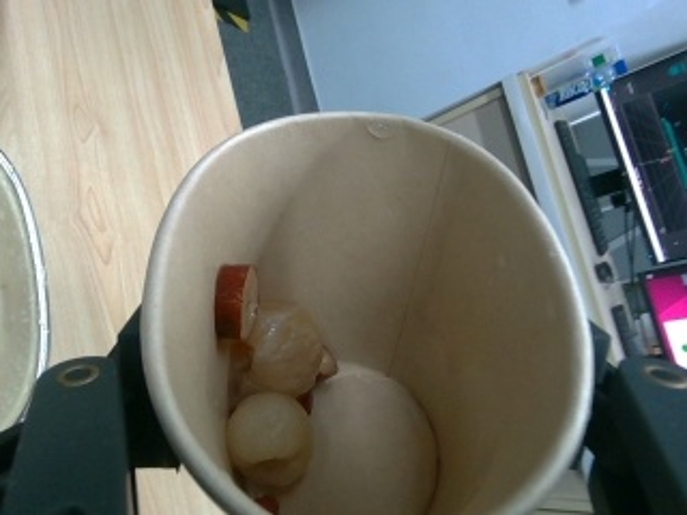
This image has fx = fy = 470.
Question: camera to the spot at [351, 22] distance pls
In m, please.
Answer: 1.542 m.

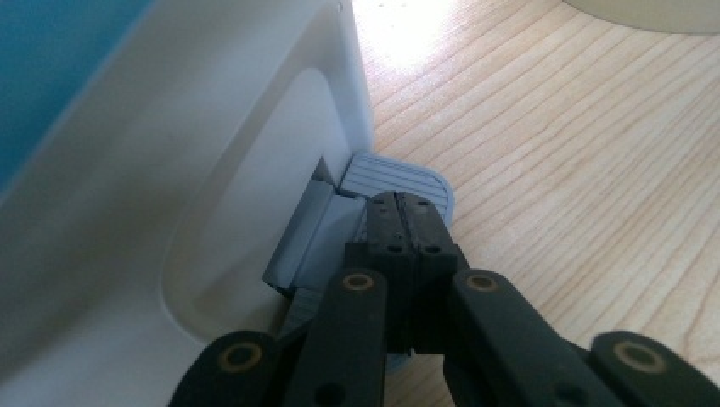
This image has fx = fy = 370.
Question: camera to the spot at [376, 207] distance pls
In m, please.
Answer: 0.093 m.

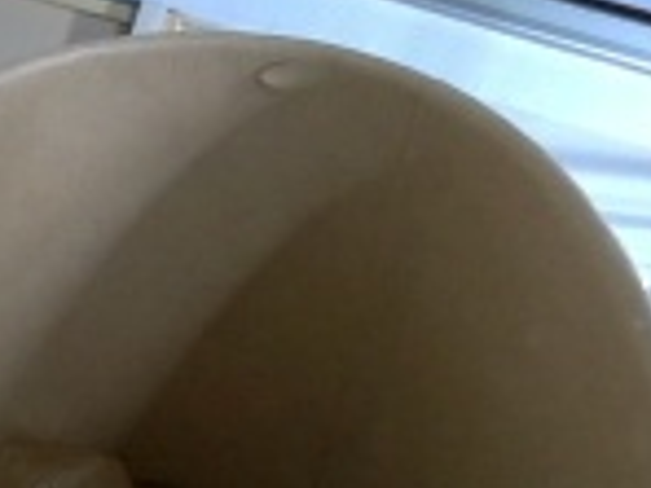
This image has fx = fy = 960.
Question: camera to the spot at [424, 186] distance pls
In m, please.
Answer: 0.106 m.

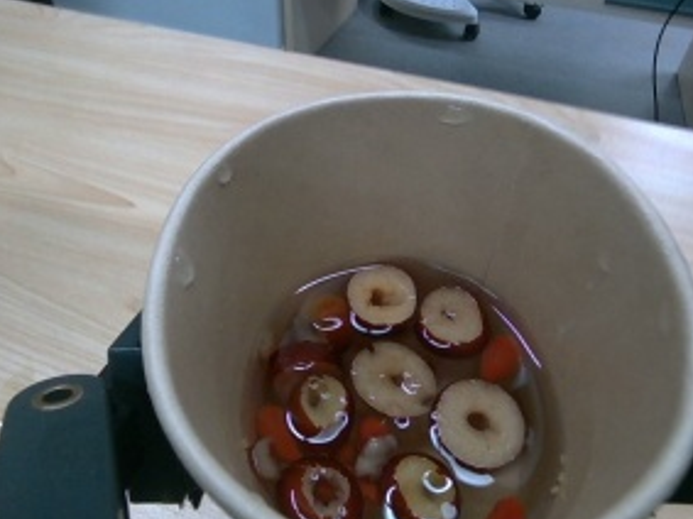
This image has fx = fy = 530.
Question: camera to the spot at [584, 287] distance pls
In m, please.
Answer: 0.093 m.

